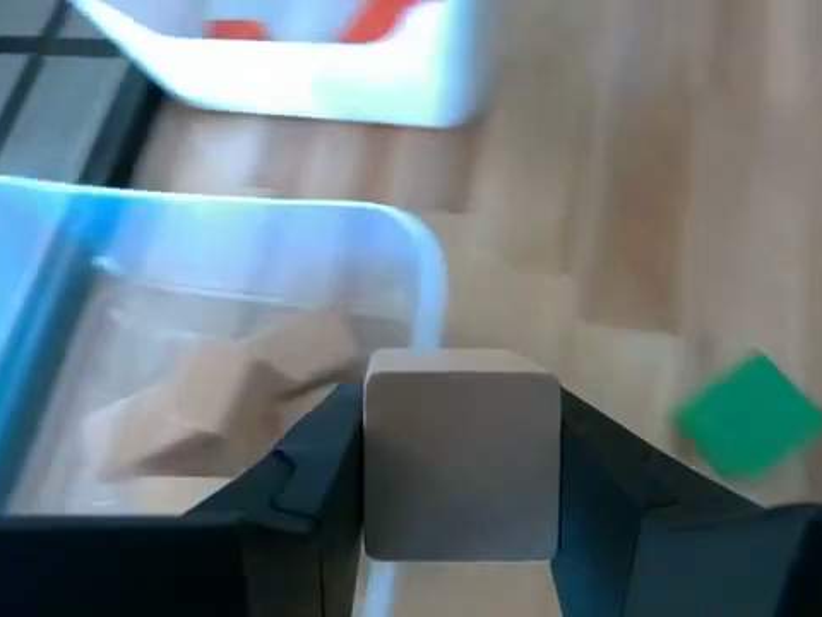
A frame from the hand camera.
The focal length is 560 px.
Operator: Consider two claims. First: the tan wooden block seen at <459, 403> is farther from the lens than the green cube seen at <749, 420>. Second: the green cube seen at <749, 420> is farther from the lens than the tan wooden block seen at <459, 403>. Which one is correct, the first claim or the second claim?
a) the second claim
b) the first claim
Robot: a)
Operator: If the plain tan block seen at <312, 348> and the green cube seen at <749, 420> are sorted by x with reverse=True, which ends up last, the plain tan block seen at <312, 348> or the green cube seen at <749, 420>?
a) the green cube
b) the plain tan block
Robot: b)
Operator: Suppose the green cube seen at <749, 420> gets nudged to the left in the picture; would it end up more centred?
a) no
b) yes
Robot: b)
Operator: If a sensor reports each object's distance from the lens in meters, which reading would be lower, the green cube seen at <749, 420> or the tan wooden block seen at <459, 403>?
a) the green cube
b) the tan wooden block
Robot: b)
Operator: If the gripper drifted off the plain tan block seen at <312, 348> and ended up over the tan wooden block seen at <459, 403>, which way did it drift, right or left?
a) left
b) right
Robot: b)
